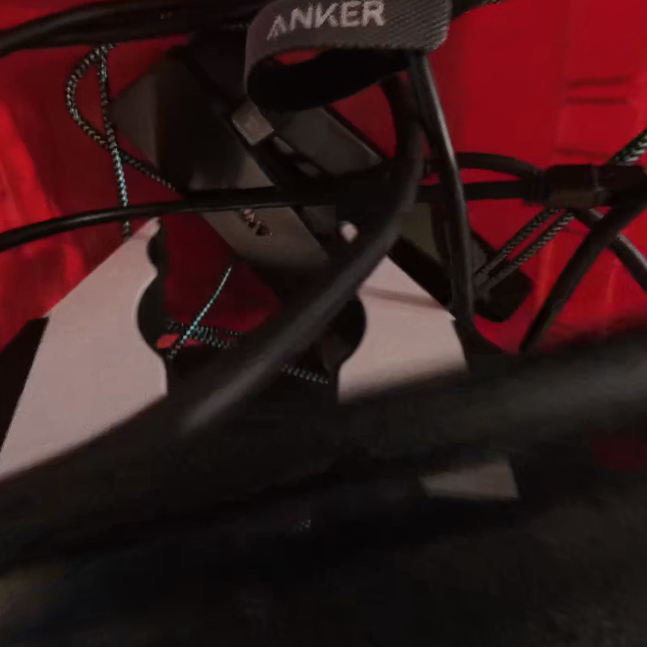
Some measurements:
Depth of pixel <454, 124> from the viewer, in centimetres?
20.2 cm
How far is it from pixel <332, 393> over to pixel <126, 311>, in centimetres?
4.6 cm
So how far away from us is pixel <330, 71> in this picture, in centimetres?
8.6 cm
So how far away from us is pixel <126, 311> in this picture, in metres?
0.088 m
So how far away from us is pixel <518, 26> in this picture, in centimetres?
16.7 cm
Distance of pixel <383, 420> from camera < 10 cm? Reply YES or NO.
YES
